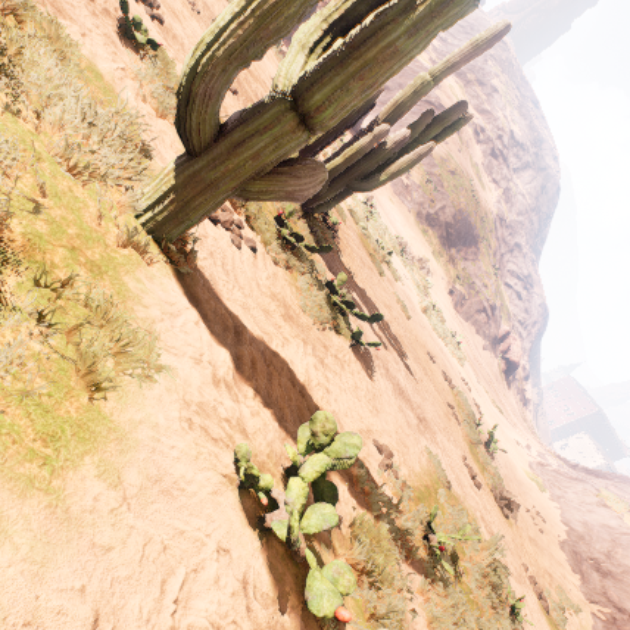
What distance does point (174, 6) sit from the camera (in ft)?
25.5

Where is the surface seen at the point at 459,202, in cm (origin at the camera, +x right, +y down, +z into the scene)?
(1139, -881, 3945)

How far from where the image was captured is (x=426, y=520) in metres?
5.12

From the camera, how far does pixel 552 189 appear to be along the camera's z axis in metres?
76.7

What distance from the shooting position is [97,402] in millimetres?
1927

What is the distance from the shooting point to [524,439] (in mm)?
23040

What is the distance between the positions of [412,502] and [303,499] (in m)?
3.22

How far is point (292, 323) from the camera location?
16.5ft

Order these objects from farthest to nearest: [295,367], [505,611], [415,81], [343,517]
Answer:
[415,81] → [505,611] → [295,367] → [343,517]

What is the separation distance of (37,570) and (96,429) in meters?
0.58

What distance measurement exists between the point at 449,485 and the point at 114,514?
251 inches

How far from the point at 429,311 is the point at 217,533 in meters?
17.4

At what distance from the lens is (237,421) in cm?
289

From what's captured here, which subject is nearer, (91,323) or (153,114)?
(91,323)

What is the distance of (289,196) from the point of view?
3265 millimetres

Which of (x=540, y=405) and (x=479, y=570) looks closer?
(x=479, y=570)

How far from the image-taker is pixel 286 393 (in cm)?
388

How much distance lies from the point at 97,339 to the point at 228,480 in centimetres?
100

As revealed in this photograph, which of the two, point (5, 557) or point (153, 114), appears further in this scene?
point (153, 114)

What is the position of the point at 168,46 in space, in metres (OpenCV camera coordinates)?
(-1.95, -3.50, 6.33)

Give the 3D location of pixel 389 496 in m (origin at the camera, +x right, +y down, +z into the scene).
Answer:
(0.72, 1.80, 4.59)

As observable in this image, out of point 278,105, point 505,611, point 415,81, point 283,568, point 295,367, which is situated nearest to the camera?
point 283,568

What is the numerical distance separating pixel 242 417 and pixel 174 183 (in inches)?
61.8
